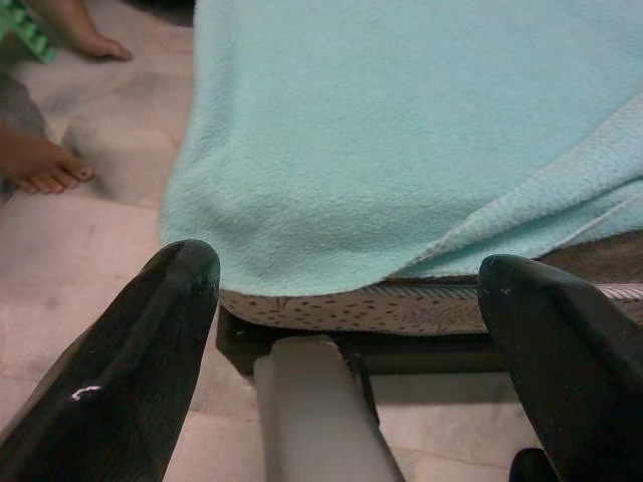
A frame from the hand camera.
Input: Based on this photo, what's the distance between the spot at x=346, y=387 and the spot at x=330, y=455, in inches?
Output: 2.1
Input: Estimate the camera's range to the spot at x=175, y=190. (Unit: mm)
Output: 218
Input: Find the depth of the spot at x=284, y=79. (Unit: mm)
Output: 252
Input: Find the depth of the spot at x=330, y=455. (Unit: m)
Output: 0.197
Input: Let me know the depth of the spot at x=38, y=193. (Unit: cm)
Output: 72.8
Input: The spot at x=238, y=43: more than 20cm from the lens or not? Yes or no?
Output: Yes
